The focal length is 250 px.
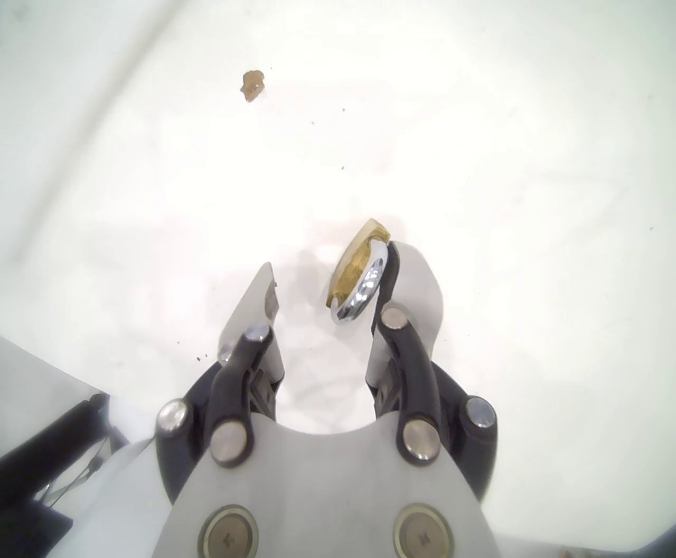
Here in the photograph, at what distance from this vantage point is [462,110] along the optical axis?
121 millimetres

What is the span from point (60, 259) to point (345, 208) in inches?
7.42

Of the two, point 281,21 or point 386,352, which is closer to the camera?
point 386,352

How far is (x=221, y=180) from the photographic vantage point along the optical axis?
139 mm

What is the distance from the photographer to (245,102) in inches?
4.98

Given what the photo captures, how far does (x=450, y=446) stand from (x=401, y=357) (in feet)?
0.080

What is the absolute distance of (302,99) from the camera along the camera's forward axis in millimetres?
125

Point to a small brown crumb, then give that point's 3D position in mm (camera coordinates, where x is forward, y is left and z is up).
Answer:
(252,86), at (124, 39, 91)

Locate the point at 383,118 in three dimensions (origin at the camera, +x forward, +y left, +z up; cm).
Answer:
(12.5, -2.6, 7.5)

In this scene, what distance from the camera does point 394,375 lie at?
73mm

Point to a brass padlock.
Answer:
(356,265)

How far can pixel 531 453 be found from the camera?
0.597 ft

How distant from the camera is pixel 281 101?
0.126 meters

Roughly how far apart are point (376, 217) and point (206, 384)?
4.30 inches

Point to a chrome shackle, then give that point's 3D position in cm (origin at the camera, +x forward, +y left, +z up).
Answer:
(365, 295), at (8.3, -1.1, -0.9)

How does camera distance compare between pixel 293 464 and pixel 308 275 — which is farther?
pixel 308 275

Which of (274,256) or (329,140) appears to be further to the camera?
(274,256)

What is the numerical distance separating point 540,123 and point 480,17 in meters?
0.058

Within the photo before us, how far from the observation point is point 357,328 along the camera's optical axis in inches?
6.31

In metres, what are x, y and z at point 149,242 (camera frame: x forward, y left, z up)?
(0.152, 0.110, 0.015)
